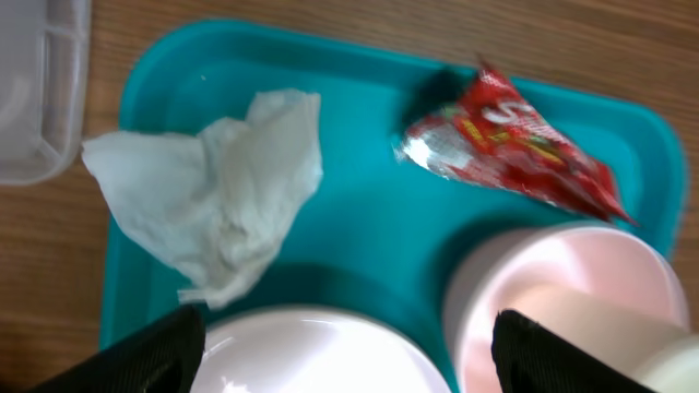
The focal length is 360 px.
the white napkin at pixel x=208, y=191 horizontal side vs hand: left
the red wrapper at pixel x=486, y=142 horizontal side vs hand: right
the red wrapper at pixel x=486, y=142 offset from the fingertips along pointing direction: 8.3 centimetres
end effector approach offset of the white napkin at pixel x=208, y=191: 6.8 centimetres
